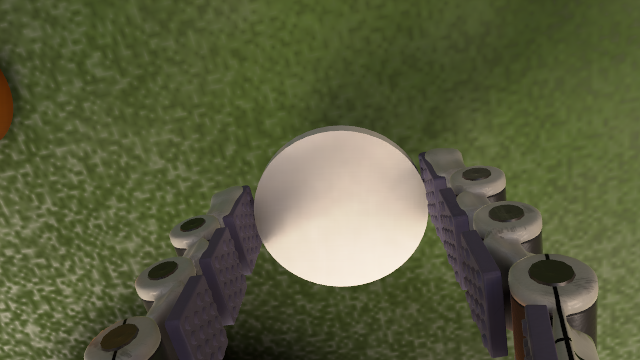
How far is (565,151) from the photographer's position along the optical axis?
21.1 cm

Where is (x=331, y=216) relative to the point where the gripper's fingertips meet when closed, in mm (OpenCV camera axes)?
(-2, 0, 13)

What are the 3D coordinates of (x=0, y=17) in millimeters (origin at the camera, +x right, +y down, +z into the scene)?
(-137, -70, 201)

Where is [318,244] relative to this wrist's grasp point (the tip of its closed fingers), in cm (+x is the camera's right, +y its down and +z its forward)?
(-0.6, 1.0, 1.8)

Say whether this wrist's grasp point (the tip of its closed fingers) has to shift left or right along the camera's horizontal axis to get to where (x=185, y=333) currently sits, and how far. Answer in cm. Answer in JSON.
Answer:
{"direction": "left", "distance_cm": 3.5}

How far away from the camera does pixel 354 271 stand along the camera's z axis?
0.171 meters

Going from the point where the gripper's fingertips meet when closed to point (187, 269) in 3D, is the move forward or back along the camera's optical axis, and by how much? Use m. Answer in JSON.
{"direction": "back", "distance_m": 0.032}

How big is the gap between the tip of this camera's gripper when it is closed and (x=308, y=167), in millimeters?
21

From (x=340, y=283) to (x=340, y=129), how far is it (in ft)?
0.193

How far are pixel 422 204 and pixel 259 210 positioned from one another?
0.183ft

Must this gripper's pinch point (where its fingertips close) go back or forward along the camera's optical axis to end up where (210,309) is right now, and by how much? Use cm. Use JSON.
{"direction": "back", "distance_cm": 3.3}

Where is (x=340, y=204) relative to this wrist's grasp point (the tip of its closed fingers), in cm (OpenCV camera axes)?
(0.1, -0.5, 1.1)

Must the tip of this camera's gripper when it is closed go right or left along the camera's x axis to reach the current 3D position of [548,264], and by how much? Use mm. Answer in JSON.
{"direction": "right", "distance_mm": 37}

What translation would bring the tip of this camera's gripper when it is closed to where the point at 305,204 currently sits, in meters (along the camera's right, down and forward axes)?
(-0.011, -0.005, 0.012)

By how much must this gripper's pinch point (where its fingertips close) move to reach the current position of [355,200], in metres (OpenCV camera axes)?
(0.006, -0.006, 0.010)

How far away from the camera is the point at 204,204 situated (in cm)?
23.0

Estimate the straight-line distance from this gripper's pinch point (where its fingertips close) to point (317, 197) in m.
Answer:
0.014

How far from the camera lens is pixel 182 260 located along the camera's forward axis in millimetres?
122

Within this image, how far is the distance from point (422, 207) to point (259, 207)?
0.056 metres

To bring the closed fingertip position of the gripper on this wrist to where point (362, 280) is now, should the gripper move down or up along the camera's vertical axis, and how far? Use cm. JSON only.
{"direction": "down", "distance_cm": 2.4}
